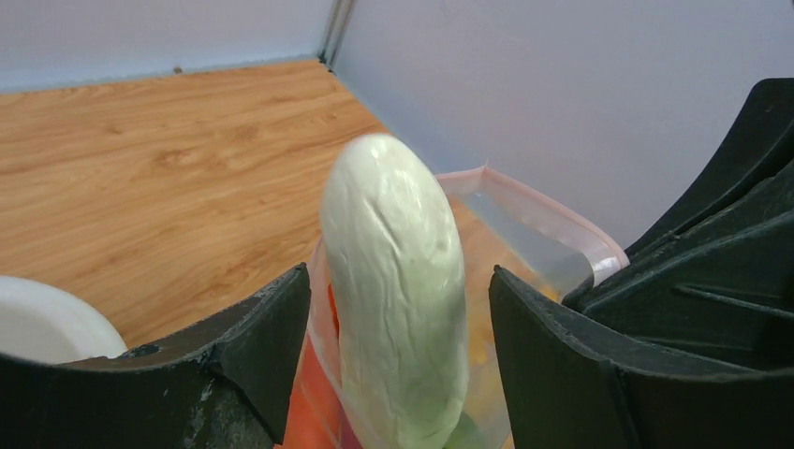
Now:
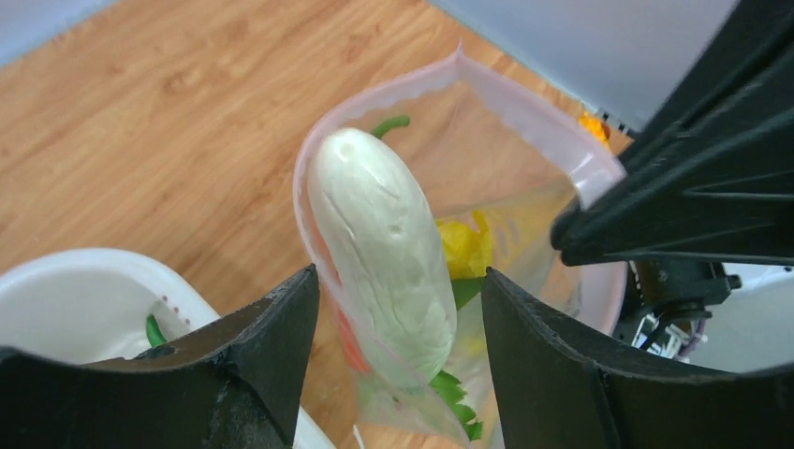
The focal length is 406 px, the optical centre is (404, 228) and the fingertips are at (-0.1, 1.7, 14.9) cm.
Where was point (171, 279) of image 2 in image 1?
[108, 338]
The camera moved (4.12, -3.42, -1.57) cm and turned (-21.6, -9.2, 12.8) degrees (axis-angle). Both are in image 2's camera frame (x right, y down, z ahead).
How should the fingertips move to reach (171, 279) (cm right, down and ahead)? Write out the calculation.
Same point in image 1: (108, 338)
Lens distortion: small
With the camera's turn undone = (108, 338) rotated by (21.6, 9.2, -12.8) degrees = (220, 228)
Parallax in y = 228 - 279 = -51 px
Pixels from centre = 228 - 228 = 0 px
Depth = (focal length * move down - pixels from centre * move ahead) / parallax = (406 * (-3.42) - 0 * (-1.57)) / (-51) = (-1388.52 - 0) / (-51) = -1388.52 / (-51) = 27.2 cm
Right of the camera = (x - centre x) * depth / focal length = (171 - 404) * 27.2 / 406 = -15.6 cm
Down from the camera = (y - centre y) * depth / focal length = (279 - 228) * 27.2 / 406 = 3.4 cm
From the fingertips = (right, down, depth) - fingertips = (-15.6, 3.4, 27.2) - (-0.1, 1.7, 14.9) = (-15.5, 1.7, 12.3) cm
If I closed now, would that point be between the fingertips? no
